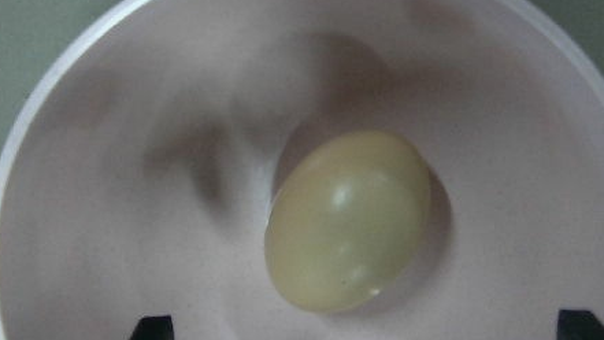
For the egg to get to the bowl located at x=148, y=155, it must be dragged across the image to the left.
In image terms, the vertical direction the egg must move to reach the bowl located at x=148, y=155 is up.
